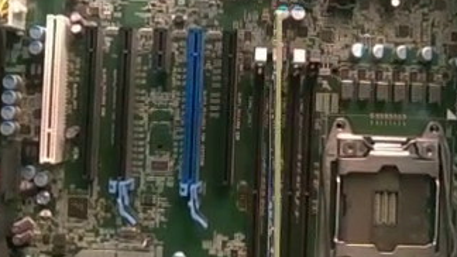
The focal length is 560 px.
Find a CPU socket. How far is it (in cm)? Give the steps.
Location: (387, 229)
Edge pixels: (326, 204), (449, 208)
Size in the image = sqrt((449 - 326)^2 + (208 - 204)^2) = 123 px
Real size: about 7.4 cm
Distance = focal length * real size / size in the image = 560 * 7.4 / 123 = 33.7 cm
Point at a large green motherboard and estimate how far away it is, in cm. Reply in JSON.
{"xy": [145, 232], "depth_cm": 33.2}
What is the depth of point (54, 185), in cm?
33.4
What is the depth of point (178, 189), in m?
0.333
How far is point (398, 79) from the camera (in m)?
0.335
